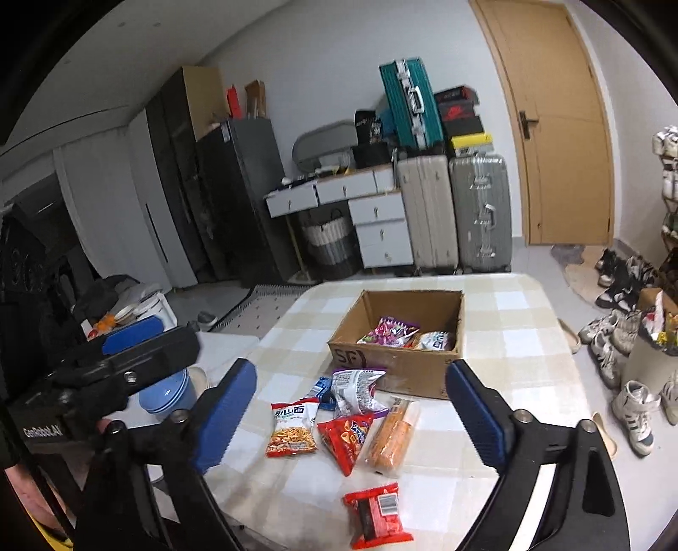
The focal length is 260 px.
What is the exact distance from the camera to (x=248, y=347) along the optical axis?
0.929 metres

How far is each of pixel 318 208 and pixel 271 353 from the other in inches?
71.40

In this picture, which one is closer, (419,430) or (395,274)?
(419,430)

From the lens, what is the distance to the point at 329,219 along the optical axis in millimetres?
2208

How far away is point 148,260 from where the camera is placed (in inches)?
113.59

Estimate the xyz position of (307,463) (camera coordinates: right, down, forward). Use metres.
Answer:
(-0.070, 0.262, 0.339)

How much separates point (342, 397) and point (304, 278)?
203.3cm

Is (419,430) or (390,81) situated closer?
(419,430)

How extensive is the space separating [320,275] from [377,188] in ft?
2.986

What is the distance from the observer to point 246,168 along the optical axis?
1.934 m

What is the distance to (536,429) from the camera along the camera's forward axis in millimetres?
63

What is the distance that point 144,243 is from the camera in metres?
2.794

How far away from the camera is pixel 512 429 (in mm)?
67

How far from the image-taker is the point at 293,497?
0.287 m

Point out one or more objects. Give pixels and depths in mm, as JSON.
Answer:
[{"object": "noodle snack bag", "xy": [295, 428], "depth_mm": 358}, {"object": "orange biscuit tube", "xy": [392, 437], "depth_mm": 323}, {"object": "open cardboard box", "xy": [394, 363], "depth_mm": 389}, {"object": "red wrapped bar", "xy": [377, 515], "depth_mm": 226}, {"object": "red triangular bag", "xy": [345, 437], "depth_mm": 325}, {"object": "silver-purple bag", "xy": [356, 390], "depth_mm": 385}]

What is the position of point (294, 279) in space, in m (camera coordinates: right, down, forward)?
(-0.543, -0.145, 2.380)

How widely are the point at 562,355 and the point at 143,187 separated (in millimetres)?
4260

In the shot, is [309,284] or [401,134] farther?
[309,284]
